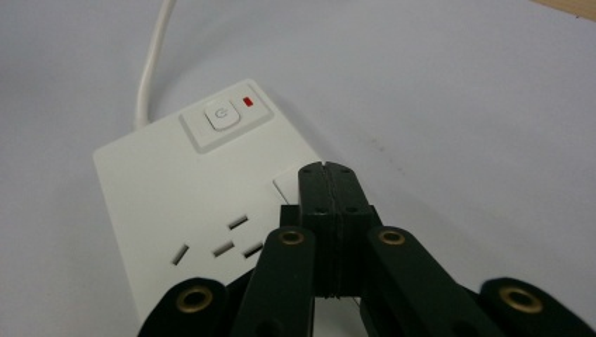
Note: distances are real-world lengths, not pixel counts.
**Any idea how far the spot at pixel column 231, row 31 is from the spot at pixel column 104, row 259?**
About 17.1 cm, straight-line.

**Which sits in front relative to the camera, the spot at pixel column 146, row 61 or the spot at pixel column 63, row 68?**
The spot at pixel column 146, row 61 sits closer.

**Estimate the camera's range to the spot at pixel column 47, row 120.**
That's 18.8 cm.

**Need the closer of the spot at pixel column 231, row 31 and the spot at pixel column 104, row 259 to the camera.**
The closer one is the spot at pixel column 104, row 259.

